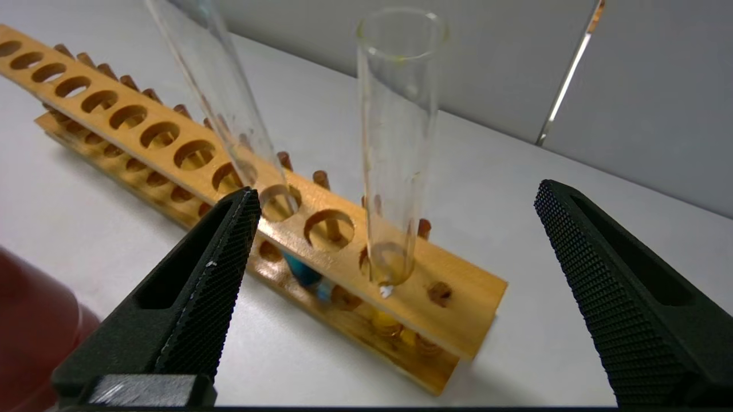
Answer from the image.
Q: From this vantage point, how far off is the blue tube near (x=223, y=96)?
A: Somewhere near 4.8 inches.
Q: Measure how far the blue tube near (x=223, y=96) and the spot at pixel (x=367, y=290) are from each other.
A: Around 3.5 inches.
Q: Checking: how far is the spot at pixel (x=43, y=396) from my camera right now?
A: It's roughly 7.7 inches from the lens.
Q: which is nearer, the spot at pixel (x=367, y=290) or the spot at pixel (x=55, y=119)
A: I'd say the spot at pixel (x=367, y=290).
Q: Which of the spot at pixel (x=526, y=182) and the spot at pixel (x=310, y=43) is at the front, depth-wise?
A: The closer one is the spot at pixel (x=526, y=182).
